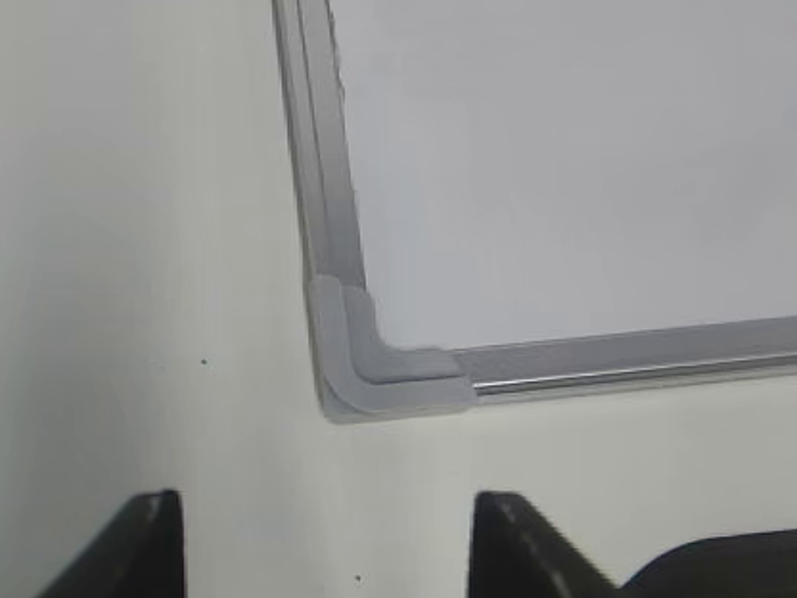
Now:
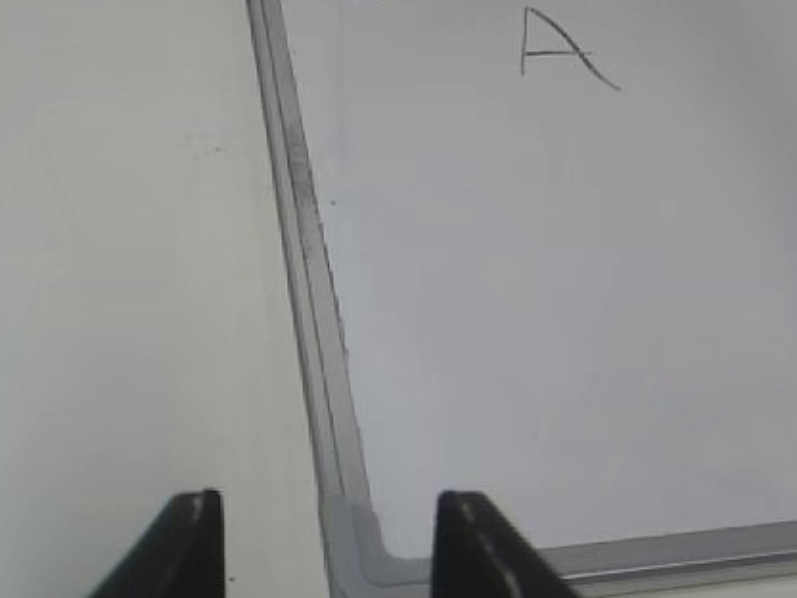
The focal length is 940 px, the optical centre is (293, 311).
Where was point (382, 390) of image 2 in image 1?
[383, 141]
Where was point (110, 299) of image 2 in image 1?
[45, 7]
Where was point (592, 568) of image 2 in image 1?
[608, 361]
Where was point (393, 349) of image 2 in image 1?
[399, 88]
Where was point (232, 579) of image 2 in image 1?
[206, 367]
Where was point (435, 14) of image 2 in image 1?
out of view
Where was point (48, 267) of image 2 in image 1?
out of view
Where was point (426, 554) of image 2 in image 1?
[425, 343]
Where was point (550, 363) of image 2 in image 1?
[586, 110]
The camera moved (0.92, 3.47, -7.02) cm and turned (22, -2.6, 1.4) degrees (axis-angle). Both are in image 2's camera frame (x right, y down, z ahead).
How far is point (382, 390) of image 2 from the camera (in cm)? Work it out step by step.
In image 1: (383, 141)
Lens distortion: small
Without the rotation = (383, 141) rotated by (-22, 2.6, -1.4) degrees = (428, 504)
Shift in y = 504 - 390 = 114 px
Pixels from centre = 504 - 311 = 193 px
Depth = (focal length * move down - pixels from centre * move ahead) / shift = (940 * 3.47 - 193 * (-7.02)) / 114 = (3261.8 - (-1354.86)) / 114 = 4616.66 / 114 = 40.5 cm
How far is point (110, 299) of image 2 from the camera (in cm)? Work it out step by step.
In image 1: (45, 7)
Lens distortion: small
Without the rotation = (45, 7) rotated by (-22, 2.6, -1.4) degrees = (98, 384)
Shift in y = 384 - 299 = 85 px
Pixels from centre = 384 - 311 = 73 px
Depth = (focal length * move down - pixels from centre * move ahead) / shift = (940 * 3.47 - 73 * (-7.02)) / 85 = (3261.8 - (-512.46)) / 85 = 3774.26 / 85 = 44.4 cm
